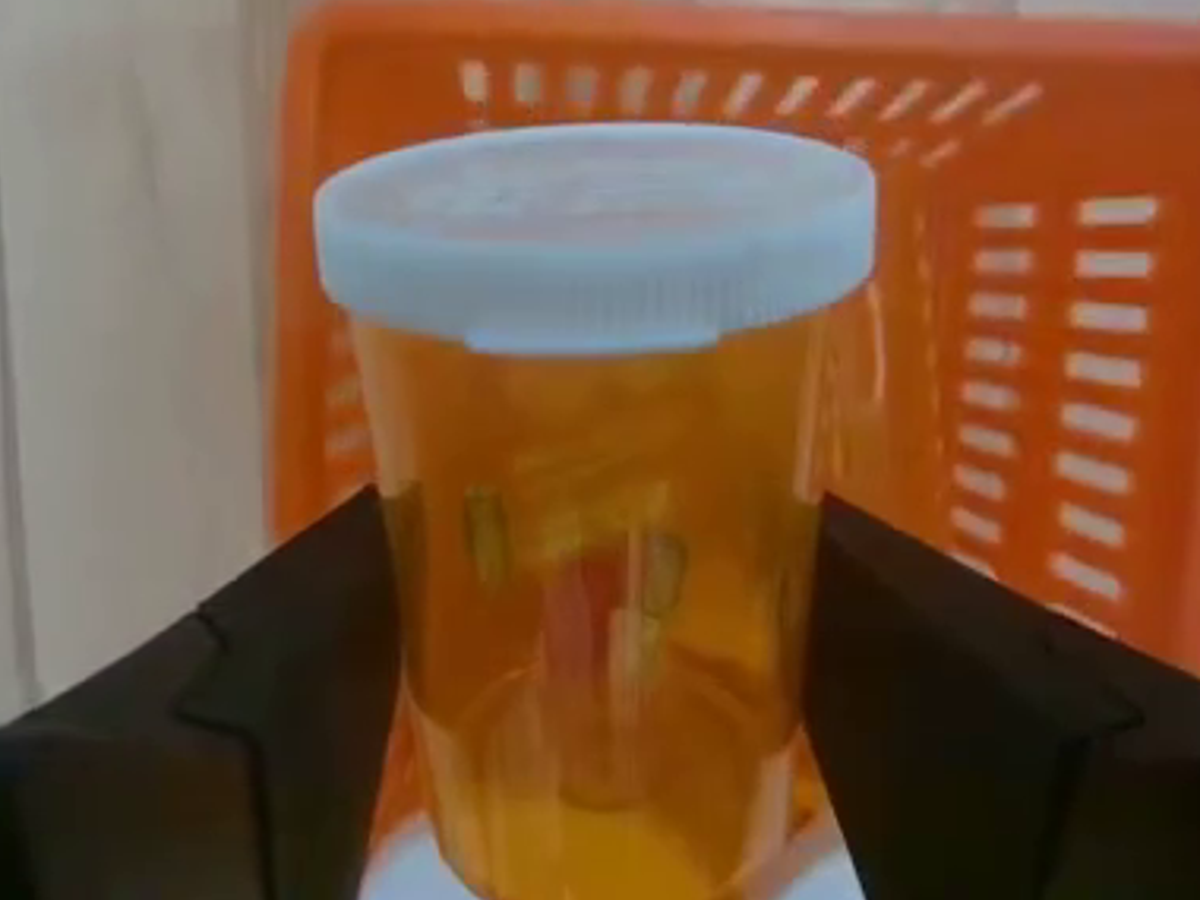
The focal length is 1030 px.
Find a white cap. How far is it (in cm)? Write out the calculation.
Location: (592, 232)
Endpoints: (317, 238), (876, 238)
Size in the image = 876 − 317 = 559 px
Actual size ≈ 4.1 cm
Distance = focal length × actual size / size in the image = 1030 × 4.1 / 559 = 7.6 cm
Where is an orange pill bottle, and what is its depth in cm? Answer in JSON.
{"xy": [601, 532], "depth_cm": 7.8}
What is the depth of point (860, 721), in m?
0.08
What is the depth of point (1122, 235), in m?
0.13
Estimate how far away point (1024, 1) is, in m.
0.17
